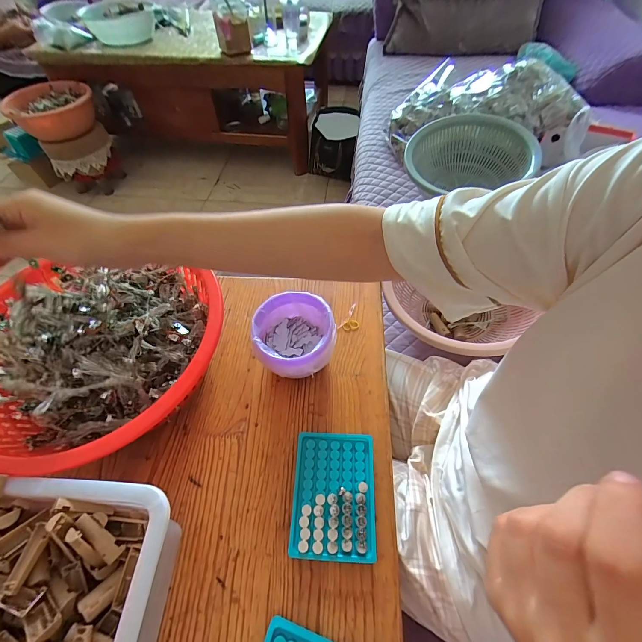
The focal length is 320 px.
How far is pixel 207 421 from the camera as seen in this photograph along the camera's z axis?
446mm

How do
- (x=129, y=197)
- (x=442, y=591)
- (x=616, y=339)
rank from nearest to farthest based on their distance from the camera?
(x=616, y=339)
(x=442, y=591)
(x=129, y=197)

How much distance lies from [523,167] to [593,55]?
71.0cm

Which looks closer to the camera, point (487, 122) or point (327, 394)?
point (327, 394)

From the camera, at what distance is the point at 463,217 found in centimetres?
23.8

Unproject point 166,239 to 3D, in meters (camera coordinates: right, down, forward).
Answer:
(-0.129, -0.068, 0.267)

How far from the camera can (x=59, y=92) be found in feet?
4.464

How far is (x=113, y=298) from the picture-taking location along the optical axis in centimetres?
37.4

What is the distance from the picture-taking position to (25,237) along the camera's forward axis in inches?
9.45

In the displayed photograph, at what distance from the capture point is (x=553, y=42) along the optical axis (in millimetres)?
1133

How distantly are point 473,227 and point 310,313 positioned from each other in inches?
10.87

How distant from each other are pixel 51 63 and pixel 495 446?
6.893 feet

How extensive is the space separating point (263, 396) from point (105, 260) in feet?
0.894

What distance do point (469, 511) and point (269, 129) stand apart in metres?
1.743

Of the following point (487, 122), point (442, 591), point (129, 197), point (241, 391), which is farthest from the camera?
point (129, 197)

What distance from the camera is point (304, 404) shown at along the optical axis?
457mm

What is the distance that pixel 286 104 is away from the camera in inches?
59.19

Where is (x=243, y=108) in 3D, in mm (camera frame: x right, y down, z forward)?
(-411, -1127, 1701)

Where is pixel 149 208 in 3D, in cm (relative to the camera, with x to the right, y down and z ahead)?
(-84.6, -55.2, 157.7)

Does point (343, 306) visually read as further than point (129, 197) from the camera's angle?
No

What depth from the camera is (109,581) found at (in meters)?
0.286

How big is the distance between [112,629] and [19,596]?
3.16 inches

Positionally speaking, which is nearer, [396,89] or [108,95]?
[396,89]
